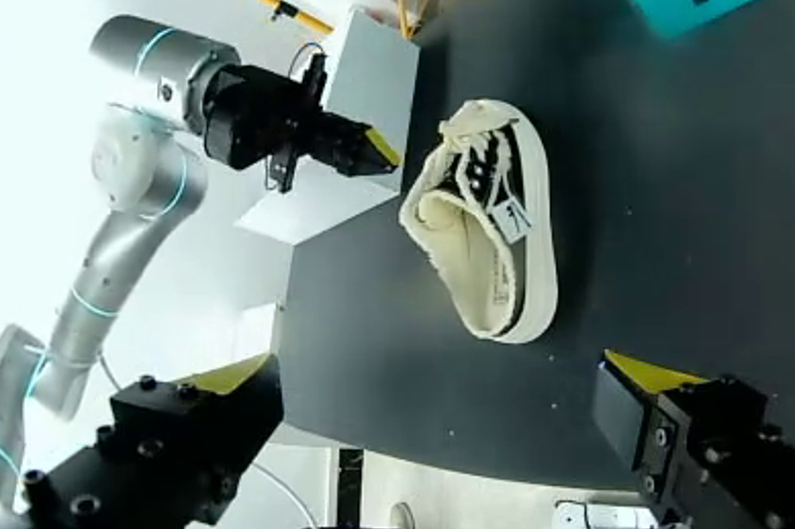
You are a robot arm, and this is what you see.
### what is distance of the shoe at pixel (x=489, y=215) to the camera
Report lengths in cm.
around 34 centimeters

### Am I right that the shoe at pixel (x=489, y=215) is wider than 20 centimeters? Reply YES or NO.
NO

